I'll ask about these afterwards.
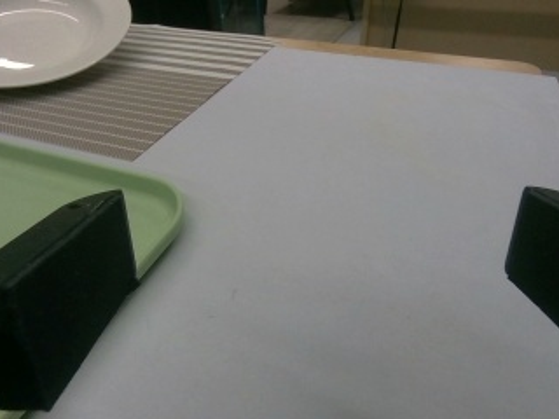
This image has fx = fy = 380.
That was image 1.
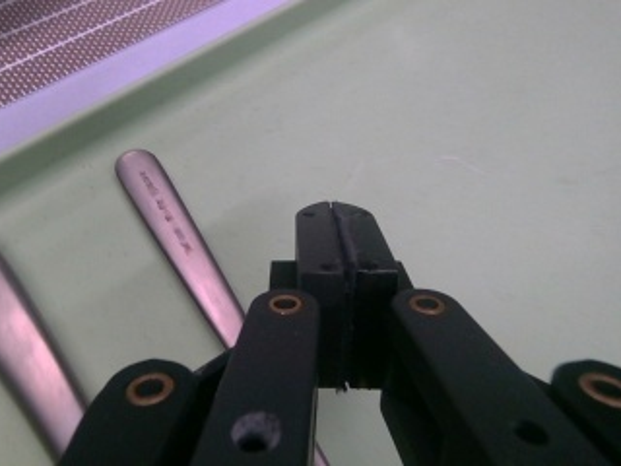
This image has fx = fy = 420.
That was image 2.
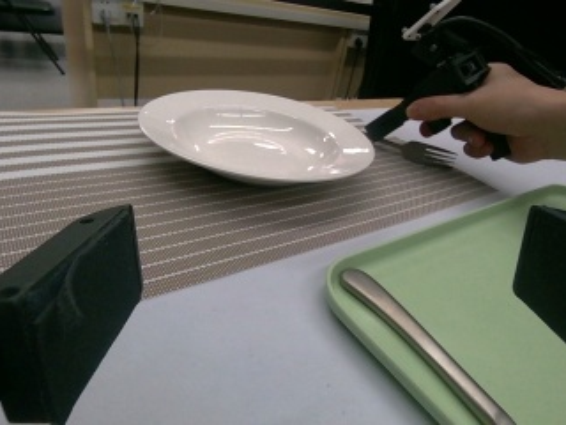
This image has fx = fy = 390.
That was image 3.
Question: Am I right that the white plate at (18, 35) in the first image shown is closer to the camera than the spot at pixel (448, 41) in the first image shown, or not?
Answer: Yes

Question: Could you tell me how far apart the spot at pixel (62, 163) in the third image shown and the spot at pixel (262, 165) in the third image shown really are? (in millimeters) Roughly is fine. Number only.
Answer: 163

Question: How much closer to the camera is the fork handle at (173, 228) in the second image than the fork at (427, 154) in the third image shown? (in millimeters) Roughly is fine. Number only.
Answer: 335

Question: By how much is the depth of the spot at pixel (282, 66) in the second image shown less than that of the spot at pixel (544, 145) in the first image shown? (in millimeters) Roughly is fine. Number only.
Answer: 110

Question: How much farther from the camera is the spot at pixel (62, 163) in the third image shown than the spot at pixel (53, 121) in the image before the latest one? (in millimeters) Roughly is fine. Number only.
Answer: 178

